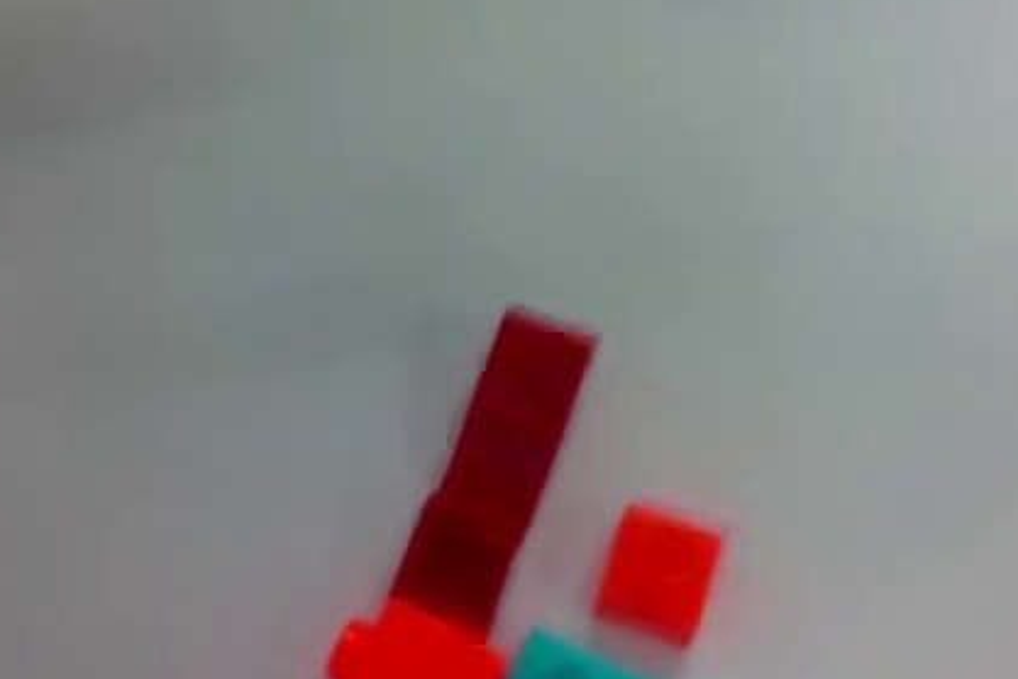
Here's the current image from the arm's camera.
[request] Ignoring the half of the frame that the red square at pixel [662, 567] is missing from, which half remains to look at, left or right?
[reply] right
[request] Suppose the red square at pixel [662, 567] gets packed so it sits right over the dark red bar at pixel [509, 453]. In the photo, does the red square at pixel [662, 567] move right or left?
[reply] left
